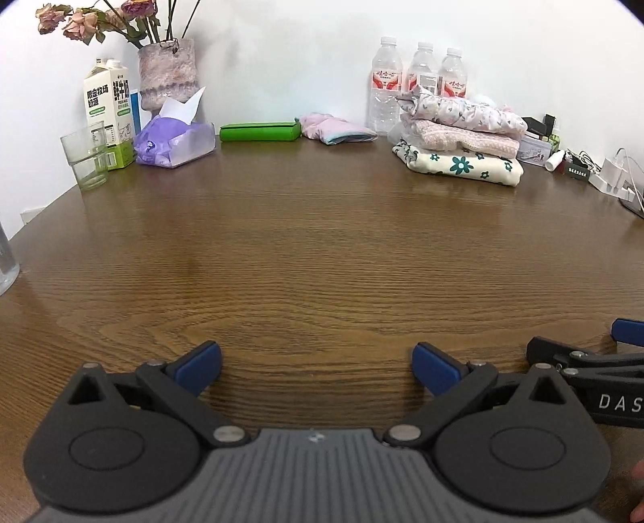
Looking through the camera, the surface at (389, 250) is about 24.2 cm away.
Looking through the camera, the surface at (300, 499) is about 4.0 cm away.
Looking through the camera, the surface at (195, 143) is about 43.7 cm away.
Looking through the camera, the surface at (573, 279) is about 21.4 cm away.
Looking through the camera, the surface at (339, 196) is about 32.5 cm away.
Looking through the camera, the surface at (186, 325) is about 17.4 cm away.
